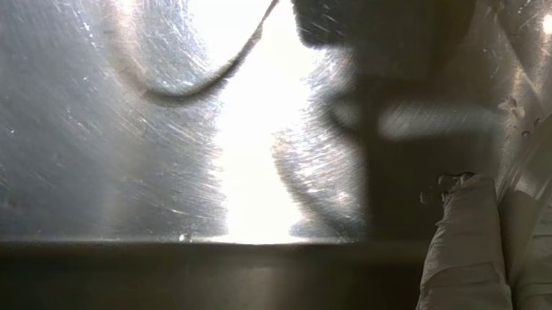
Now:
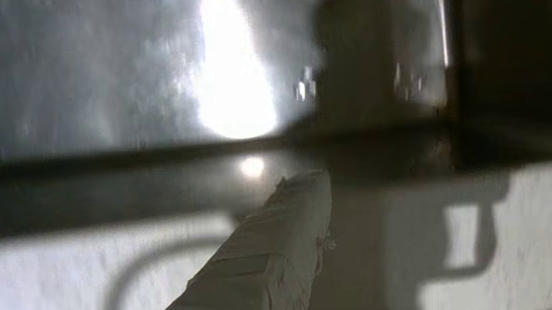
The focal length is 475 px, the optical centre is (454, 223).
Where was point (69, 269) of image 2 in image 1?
out of view
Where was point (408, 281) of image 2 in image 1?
out of view
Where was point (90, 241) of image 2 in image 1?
out of view
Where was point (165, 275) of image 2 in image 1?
out of view
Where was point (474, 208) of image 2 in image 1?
out of view
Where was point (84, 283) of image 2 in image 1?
out of view
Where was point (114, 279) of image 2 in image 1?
out of view
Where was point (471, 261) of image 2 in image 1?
out of view
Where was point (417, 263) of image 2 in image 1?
out of view
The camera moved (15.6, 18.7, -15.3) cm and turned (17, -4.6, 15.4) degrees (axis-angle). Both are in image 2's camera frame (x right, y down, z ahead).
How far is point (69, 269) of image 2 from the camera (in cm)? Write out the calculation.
Same point in image 1: out of view, so can't triangulate
Depth by eye ~ 23.3 cm
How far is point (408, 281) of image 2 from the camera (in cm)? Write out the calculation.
Same point in image 1: out of view, so can't triangulate
Depth by eye ~ 28.7 cm
